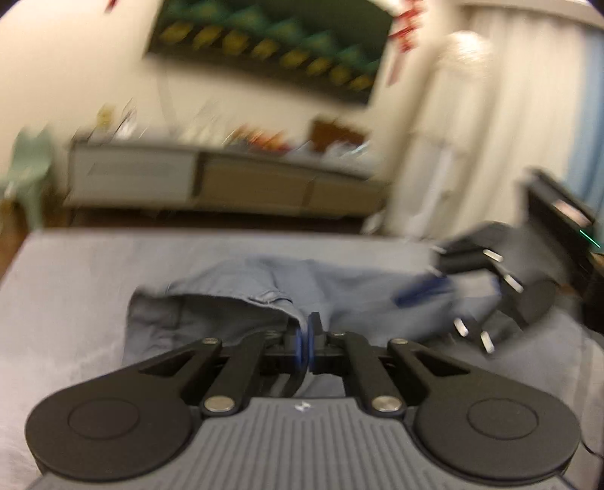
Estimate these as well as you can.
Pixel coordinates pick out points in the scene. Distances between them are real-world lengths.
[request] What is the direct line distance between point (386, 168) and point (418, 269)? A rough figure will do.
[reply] 181 centimetres
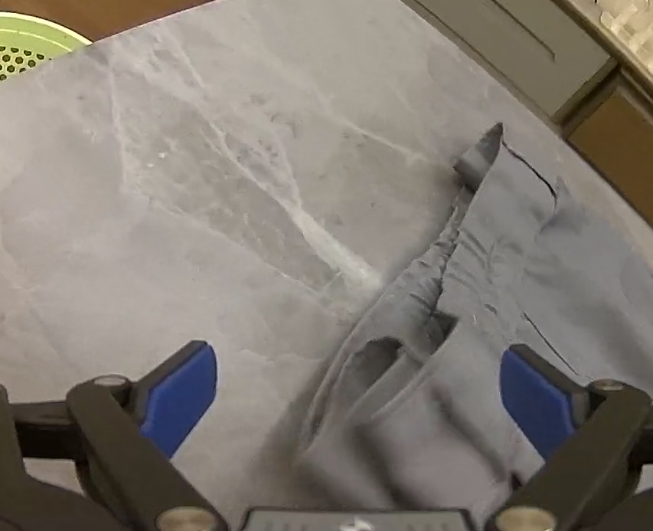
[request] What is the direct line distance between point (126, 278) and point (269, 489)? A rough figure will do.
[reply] 9 centimetres
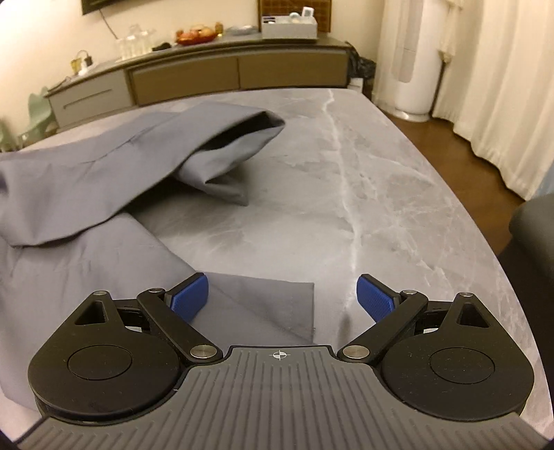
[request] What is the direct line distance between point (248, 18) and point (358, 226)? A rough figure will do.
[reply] 156 centimetres
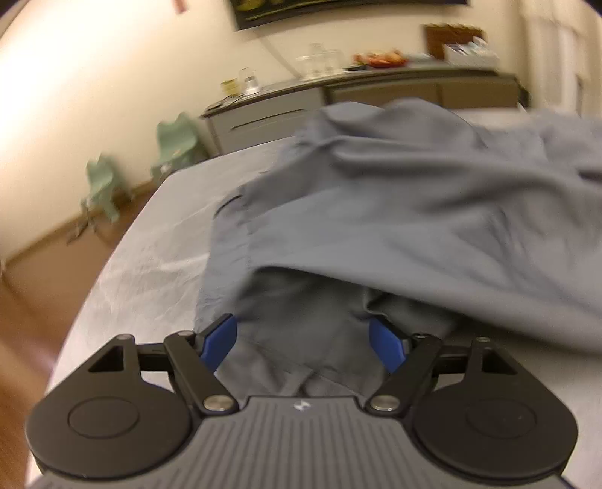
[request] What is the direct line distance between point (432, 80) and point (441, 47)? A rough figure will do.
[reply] 45 centimetres
